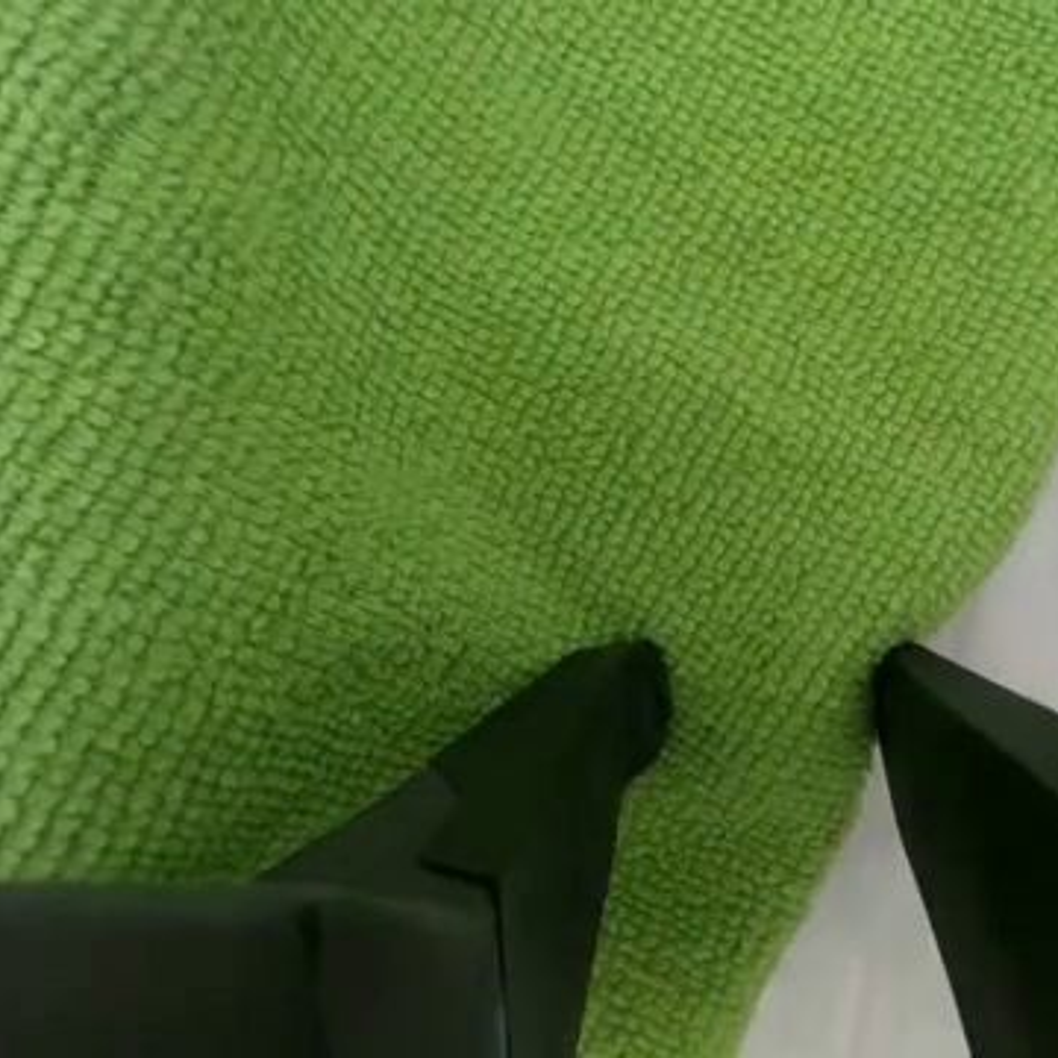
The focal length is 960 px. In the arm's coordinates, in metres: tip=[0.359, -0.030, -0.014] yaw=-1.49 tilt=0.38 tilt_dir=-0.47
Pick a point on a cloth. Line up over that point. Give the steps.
Cloth: at (765, 692)
Spot straight below the gripper: (742, 699)
Offset right in the picture: about 0.002 m
Offset up in the picture: about 0.001 m
Picture right, in the arm's axes = (cos(yaw), sin(yaw)) = (cos(-1.49), sin(-1.49)) = (0.081, -0.997)
Picture up, in the arm's axes = (-sin(yaw), cos(yaw)) = (0.997, 0.081)
Move = offset right * picture right + offset up * picture up = 0.002 * (0.081, -0.997) + 0.001 * (0.997, 0.081) = (0.001, -0.002) m
New position = tip + move = (0.359, -0.030) + (0.001, -0.002) = (0.360, -0.032) m
Distance to move = sqrt(0.001^2 + (-0.002)^2) = 0.002 m
Lined up to begin with (within 0.02 m)? 0.002 < 0.02, so yes
